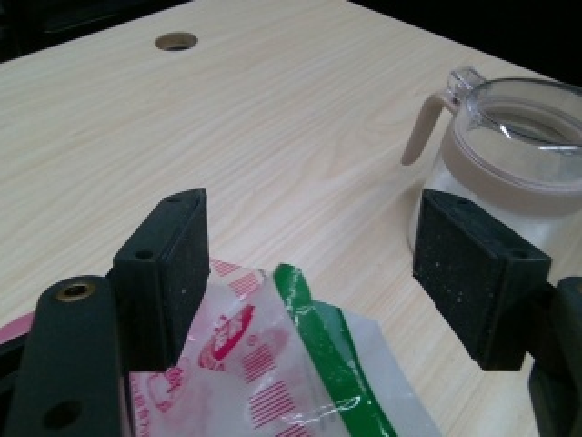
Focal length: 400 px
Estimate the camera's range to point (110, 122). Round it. 0.35 metres
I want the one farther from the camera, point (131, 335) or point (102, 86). point (102, 86)
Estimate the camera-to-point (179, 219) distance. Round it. 0.09 metres
